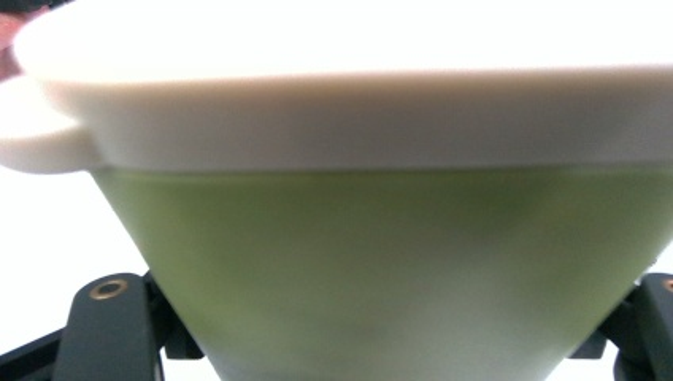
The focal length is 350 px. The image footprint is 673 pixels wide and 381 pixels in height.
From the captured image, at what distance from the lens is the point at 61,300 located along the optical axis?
0.538 feet

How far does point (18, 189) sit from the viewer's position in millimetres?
217

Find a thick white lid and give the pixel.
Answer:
(357, 88)
